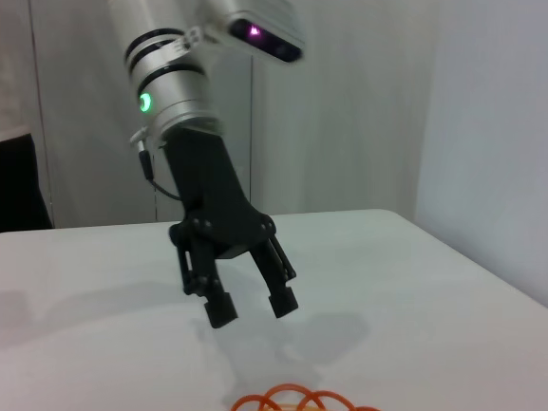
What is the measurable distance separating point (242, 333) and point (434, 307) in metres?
0.222

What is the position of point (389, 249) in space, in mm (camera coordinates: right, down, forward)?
(160, 60, 791)

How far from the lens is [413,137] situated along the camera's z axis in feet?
3.841

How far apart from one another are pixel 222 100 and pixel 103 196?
0.566 m

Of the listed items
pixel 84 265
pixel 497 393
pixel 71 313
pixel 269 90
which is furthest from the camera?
pixel 269 90

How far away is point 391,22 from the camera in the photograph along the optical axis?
1235 millimetres

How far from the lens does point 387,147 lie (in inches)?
49.99

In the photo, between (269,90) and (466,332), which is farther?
(269,90)

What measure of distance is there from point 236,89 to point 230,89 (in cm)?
2.5

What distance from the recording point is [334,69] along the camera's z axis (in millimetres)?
1483

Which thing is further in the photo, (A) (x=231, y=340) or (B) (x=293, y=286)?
(B) (x=293, y=286)

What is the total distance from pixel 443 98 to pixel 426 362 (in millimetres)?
469

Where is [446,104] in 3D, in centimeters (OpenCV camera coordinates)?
(25.8, -15.0, 86.1)

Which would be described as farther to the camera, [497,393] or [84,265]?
[84,265]

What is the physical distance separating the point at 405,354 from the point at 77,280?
14.21 inches

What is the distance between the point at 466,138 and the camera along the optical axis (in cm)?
81.9

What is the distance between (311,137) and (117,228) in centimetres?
95.1

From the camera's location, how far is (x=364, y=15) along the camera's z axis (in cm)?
133.9

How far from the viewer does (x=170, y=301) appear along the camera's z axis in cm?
61.1

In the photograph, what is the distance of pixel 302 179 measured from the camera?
1.764m

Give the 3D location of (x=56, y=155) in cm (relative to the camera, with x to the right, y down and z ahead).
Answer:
(-76.3, -17.6, 204.6)

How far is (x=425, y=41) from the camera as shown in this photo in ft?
3.698

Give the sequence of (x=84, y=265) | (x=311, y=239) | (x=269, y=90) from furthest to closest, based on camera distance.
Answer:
1. (x=269, y=90)
2. (x=311, y=239)
3. (x=84, y=265)
